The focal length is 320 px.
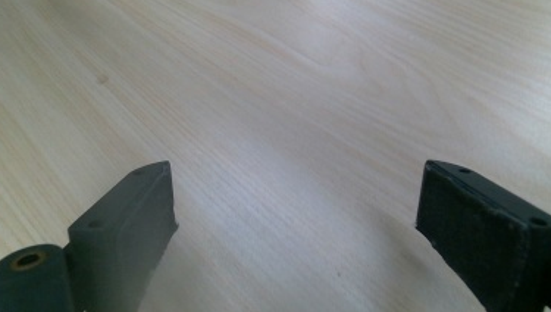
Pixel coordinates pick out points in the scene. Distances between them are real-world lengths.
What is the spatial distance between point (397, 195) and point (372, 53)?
79 mm

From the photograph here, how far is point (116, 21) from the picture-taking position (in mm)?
186

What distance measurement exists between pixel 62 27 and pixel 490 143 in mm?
232

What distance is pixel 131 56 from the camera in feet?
0.554

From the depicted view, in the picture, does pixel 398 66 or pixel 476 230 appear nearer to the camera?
pixel 476 230

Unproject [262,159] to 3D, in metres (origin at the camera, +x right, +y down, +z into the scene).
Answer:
(-0.006, 0.002, 0.134)

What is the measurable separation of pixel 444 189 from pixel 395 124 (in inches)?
2.48

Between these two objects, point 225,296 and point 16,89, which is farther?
point 16,89

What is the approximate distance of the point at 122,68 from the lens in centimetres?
16.4

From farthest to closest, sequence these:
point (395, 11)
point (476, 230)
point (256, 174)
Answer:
point (395, 11), point (256, 174), point (476, 230)

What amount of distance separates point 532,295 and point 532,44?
15.6cm

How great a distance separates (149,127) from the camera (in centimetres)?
14.3

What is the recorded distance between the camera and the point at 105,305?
63mm

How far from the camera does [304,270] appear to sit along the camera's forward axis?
110 mm

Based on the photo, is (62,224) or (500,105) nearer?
(62,224)

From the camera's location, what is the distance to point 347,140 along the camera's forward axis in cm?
13.8

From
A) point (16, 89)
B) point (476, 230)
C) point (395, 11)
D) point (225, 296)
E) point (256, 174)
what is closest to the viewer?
point (476, 230)

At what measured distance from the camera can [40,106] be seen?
0.496 ft

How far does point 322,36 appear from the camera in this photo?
174 mm

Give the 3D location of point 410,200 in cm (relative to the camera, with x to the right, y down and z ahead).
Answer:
(5.2, 1.7, 12.3)

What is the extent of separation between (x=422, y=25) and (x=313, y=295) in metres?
0.153

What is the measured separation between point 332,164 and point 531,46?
0.127 metres

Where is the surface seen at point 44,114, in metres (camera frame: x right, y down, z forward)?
(-0.110, -0.020, 0.149)
